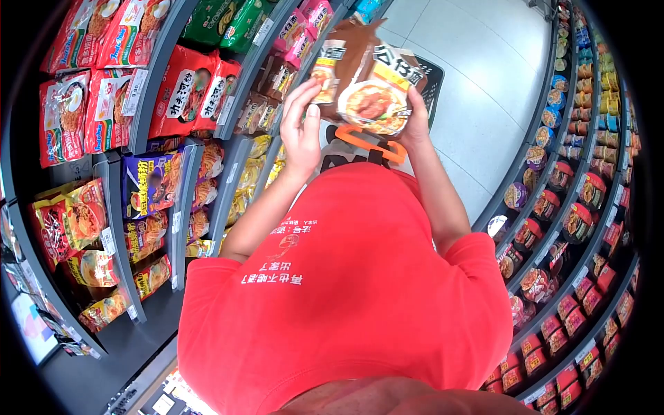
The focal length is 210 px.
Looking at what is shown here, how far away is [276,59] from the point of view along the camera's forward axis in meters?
0.737

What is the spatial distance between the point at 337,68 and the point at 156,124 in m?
0.464

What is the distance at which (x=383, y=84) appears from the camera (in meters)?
0.273

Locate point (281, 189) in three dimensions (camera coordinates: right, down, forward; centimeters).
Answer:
(-6.7, -2.8, 36.3)

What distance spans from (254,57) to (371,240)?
2.091 ft

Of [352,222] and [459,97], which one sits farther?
[459,97]

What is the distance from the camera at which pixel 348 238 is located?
281 mm

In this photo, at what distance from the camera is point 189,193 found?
0.627 metres

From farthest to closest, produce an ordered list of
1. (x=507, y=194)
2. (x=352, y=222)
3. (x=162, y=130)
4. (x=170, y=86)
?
(x=507, y=194)
(x=162, y=130)
(x=170, y=86)
(x=352, y=222)

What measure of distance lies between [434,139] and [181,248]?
1.517m

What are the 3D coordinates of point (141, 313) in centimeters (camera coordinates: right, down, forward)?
(-76.3, 46.2, 57.3)

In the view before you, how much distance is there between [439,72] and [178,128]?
3.342ft

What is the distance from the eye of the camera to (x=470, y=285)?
19.4 centimetres

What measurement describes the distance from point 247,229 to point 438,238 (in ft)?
1.281

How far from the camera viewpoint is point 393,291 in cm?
19.4

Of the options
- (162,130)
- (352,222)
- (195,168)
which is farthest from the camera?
(195,168)

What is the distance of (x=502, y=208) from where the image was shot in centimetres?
102.9

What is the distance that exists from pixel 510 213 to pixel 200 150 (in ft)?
5.423

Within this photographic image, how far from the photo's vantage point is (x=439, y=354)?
0.448 ft

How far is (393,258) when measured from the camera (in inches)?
9.38

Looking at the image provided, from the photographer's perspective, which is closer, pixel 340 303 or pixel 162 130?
pixel 340 303

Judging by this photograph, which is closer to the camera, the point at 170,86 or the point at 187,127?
the point at 170,86

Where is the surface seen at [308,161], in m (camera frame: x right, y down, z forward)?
(-0.019, -0.068, 0.320)
